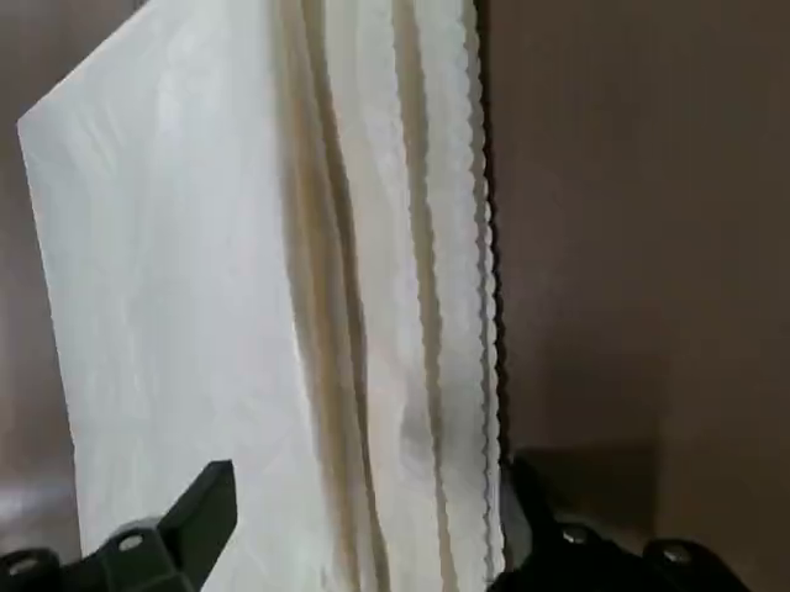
Input: How much further along its pointing direction must the tool tip go to reach the level of the fabric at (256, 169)?
Output: around 0.050 m
Input: In which lateral direction, left or right, does the fabric sit relative to the gripper?
Output: left
